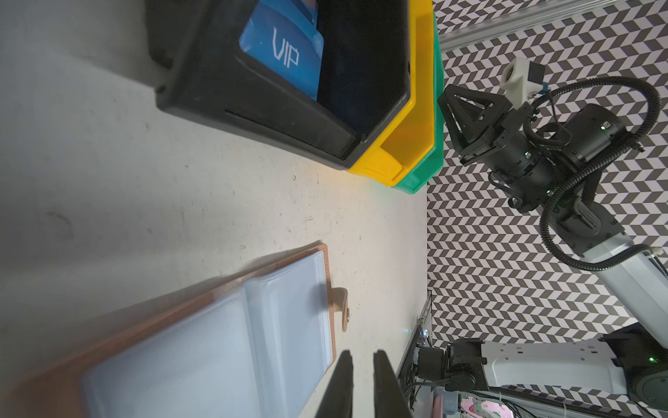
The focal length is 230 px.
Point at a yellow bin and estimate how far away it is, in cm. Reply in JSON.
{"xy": [407, 150], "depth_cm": 28.1}
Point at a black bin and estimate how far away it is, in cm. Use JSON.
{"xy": [221, 89], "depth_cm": 8.0}
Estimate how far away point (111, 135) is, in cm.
8.2
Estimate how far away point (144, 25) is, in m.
0.09
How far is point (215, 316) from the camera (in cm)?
11.2
